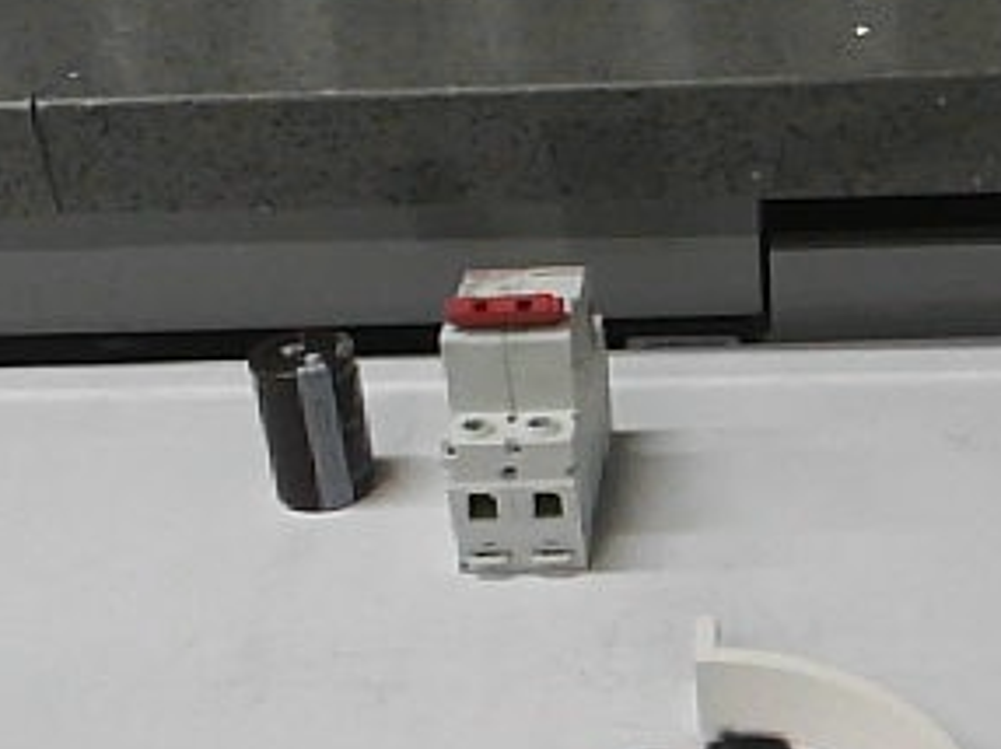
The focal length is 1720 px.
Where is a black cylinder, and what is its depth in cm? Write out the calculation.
Pixel: (302, 372)
Edge pixels: (296, 332), (334, 510)
Size in the image = √((334 − 296)² + (510 − 332)²) = 182 px
True size ≈ 5.3 cm
Depth = focal length × true size ÷ size in the image = 1720 × 5.3 ÷ 182 = 50.1 cm
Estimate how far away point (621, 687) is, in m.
0.424
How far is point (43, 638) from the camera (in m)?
0.458
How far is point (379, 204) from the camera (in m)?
0.550
